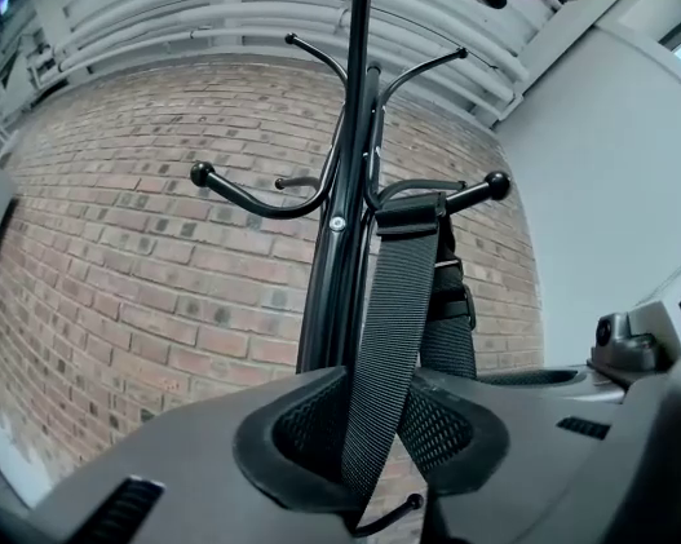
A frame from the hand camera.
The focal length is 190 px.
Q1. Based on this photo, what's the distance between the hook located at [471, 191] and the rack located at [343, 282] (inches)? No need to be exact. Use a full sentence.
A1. The direct distance between the hook located at [471, 191] and the rack located at [343, 282] works out to 4 inches.

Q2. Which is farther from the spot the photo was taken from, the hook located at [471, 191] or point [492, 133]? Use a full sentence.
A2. Of the pair the hook located at [471, 191] and point [492, 133], the one farther out is point [492, 133].

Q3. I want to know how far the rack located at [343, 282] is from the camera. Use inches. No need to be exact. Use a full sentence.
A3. The rack located at [343, 282] is at a depth of 5 inches.

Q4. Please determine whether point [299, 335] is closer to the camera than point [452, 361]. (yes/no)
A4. No

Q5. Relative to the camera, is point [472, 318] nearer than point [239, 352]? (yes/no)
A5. Yes

